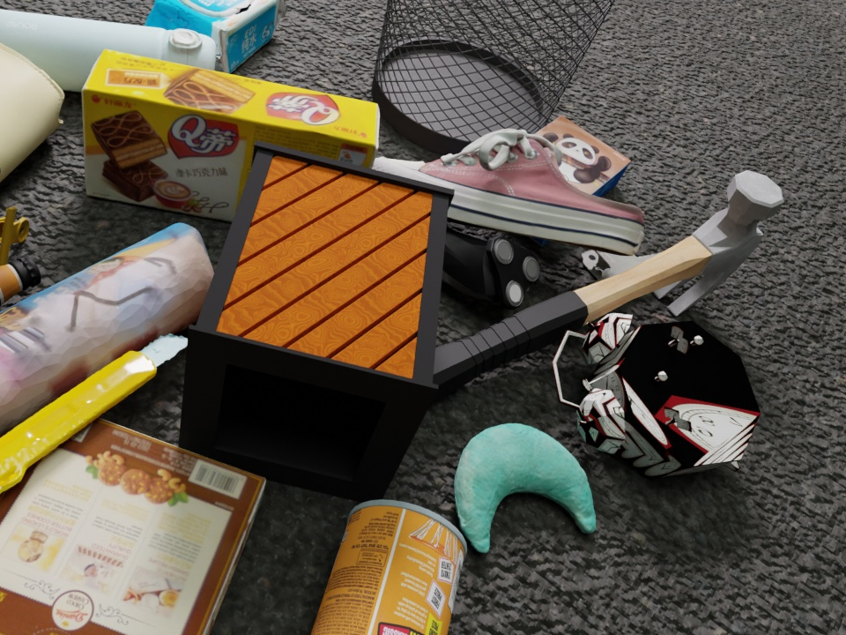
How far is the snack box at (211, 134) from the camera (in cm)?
67.0
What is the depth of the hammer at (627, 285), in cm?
64.0
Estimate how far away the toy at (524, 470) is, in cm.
56.1
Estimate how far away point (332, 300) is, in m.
0.479
